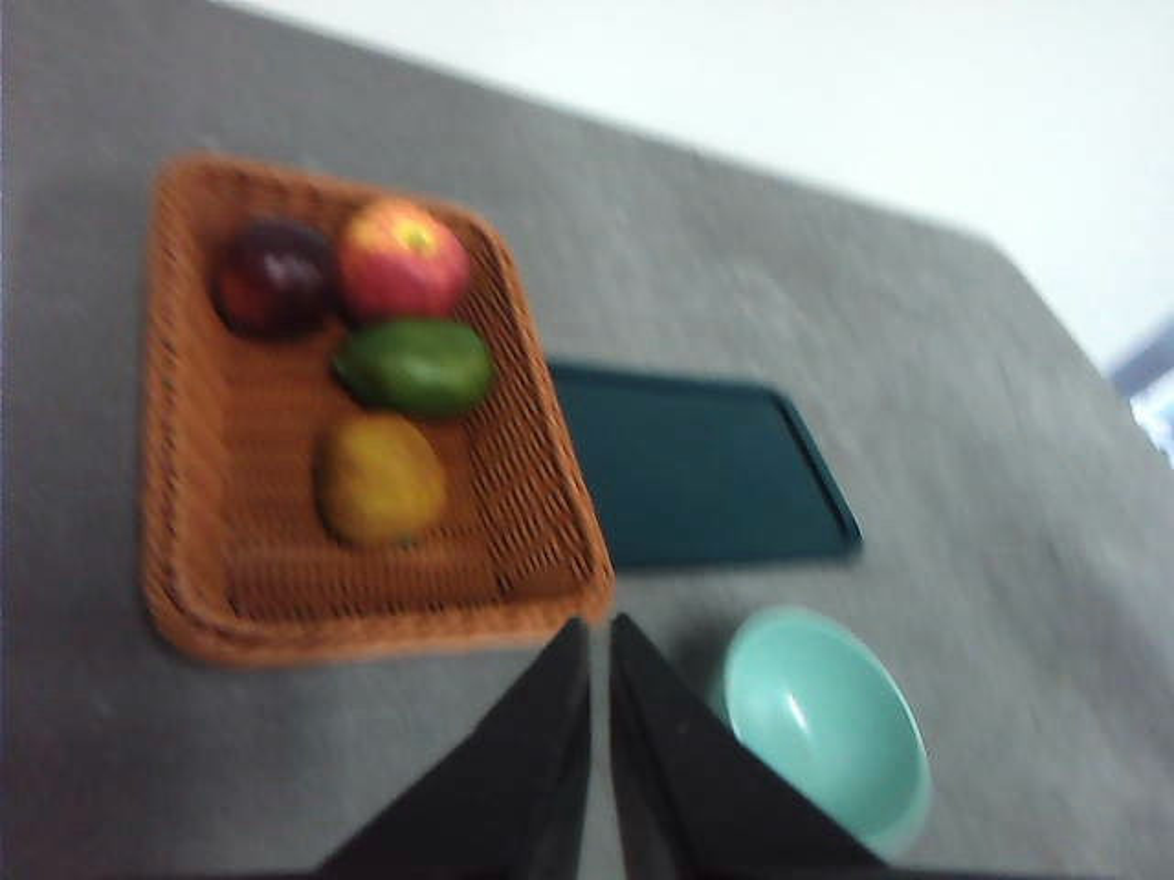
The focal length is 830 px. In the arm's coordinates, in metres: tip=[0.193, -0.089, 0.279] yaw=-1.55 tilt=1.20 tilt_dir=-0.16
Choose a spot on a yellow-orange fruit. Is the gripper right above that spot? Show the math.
Yellow-orange fruit: at (380, 477)
Where the gripper would land: below the image
Gap right in the image: about -0.021 m
Gap up in the image: about 0.192 m
Image right, in the arm's axes = (cos(yaw), sin(yaw)) = (cos(-1.55), sin(-1.55)) = (0.021, -1.000)
Image up, in the arm's axes = (-sin(yaw), cos(yaw)) = (1.000, 0.021)
Move = gap right * image right + gap up * image up = -0.021 * (0.021, -1.000) + 0.192 * (1.000, 0.021) = (0.192, 0.025) m
Target = tip + move = (0.193, -0.089) + (0.192, 0.025) = (0.385, -0.064) m
Length of the move = sqrt(0.192^2 + 0.025^2) = 0.194 m
Lined up (within 0.02 m)? 0.194 >= 0.02, so no
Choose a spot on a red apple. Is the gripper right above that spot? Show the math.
Red apple: at (400, 263)
Where the gripper would land: below the image
Gap right in the image: about -0.041 m
Gap up in the image: about 0.319 m
Image right, in the arm's axes = (cos(yaw), sin(yaw)) = (cos(-1.55), sin(-1.55)) = (0.021, -1.000)
Image up, in the arm's axes = (-sin(yaw), cos(yaw)) = (1.000, 0.021)
Move = gap right * image right + gap up * image up = -0.041 * (0.021, -1.000) + 0.319 * (1.000, 0.021) = (0.318, 0.048) m
Target = tip + move = (0.193, -0.089) + (0.318, 0.048) = (0.511, -0.041) m
Length of the move = sqrt(0.318^2 + 0.048^2) = 0.322 m
Lined up (within 0.02 m)? 0.322 >= 0.02, so no
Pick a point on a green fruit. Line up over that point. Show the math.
Green fruit: at (417, 363)
Where the gripper would land: below the image
Gap right in the image: about -0.018 m
Gap up in the image: about 0.269 m
Image right, in the arm's axes = (cos(yaw), sin(yaw)) = (cos(-1.55), sin(-1.55)) = (0.021, -1.000)
Image up, in the arm's axes = (-sin(yaw), cos(yaw)) = (1.000, 0.021)
Move = gap right * image right + gap up * image up = -0.018 * (0.021, -1.000) + 0.269 * (1.000, 0.021) = (0.269, 0.024) m
Target = tip + move = (0.193, -0.089) + (0.269, 0.024) = (0.462, -0.065) m
Length of the move = sqrt(0.269^2 + 0.024^2) = 0.270 m
Lined up before the move (within 0.02 m)? 0.270 >= 0.02, so no
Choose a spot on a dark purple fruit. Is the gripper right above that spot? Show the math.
Dark purple fruit: at (272, 279)
Where the gripper would land: below the image
Gap right in the image: about -0.096 m
Gap up in the image: about 0.285 m
Image right, in the arm's axes = (cos(yaw), sin(yaw)) = (cos(-1.55), sin(-1.55)) = (0.021, -1.000)
Image up, in the arm's axes = (-sin(yaw), cos(yaw)) = (1.000, 0.021)
Move = gap right * image right + gap up * image up = -0.096 * (0.021, -1.000) + 0.285 * (1.000, 0.021) = (0.283, 0.102) m
Target = tip + move = (0.193, -0.089) + (0.283, 0.102) = (0.476, 0.013) m
Length of the move = sqrt(0.283^2 + 0.102^2) = 0.301 m
Lined up (within 0.02 m)? 0.301 >= 0.02, so no
